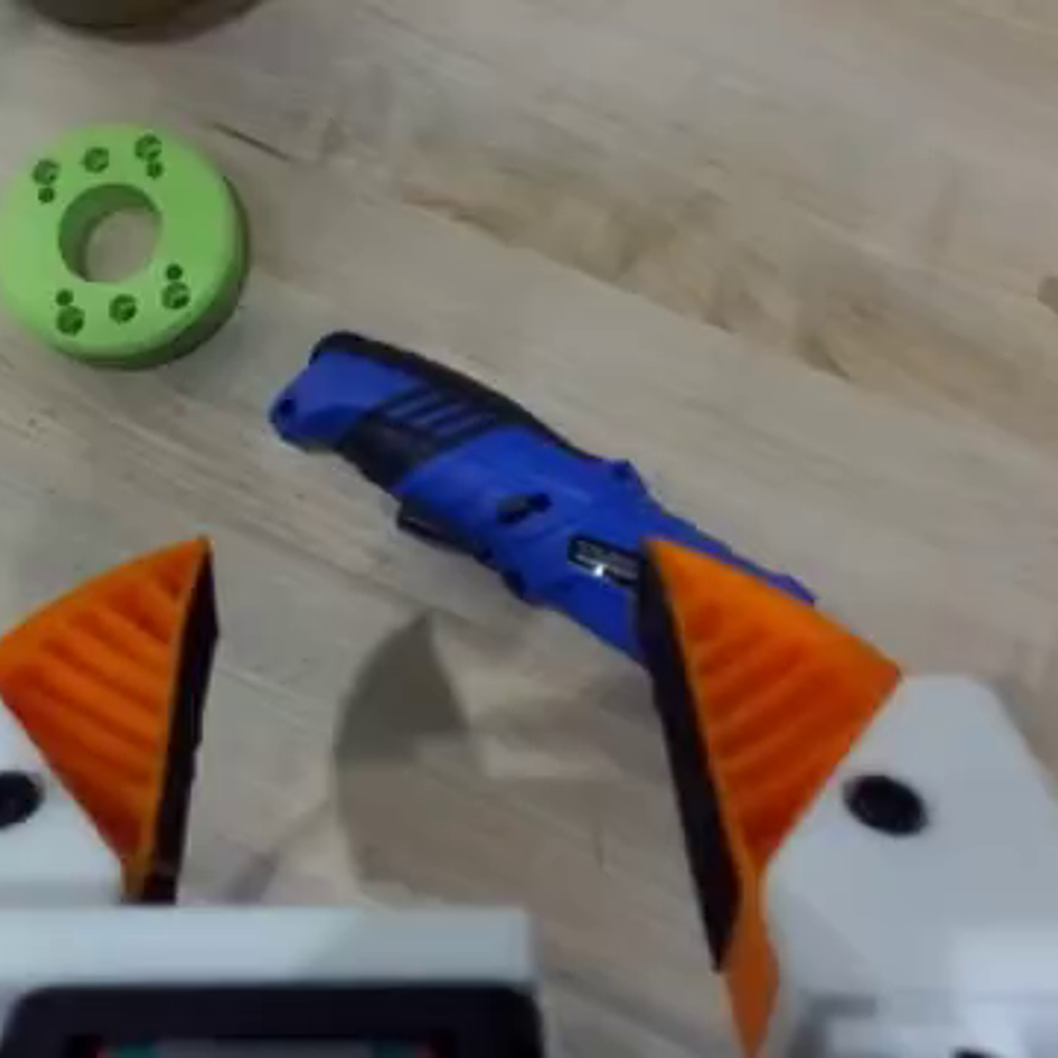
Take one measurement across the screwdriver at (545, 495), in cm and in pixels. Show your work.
Real span: about 4.8 cm
Edges: (498, 575), (575, 446)
Span in the image = sqrt((575 - 498)^2 + (575 - 446)^2) = 150 px
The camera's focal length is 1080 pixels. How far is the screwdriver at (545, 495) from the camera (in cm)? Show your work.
Distance from the camera = focal length * real span / span in the image = 1080 * 4.8 / 150 = 34.6 cm
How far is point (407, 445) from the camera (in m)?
0.345
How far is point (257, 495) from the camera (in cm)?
38.2
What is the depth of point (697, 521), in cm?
36.8
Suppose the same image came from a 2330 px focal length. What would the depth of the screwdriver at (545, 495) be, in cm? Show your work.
Distance from the camera = focal length * real span / span in the image = 2330 * 4.8 / 150 = 74.6 cm
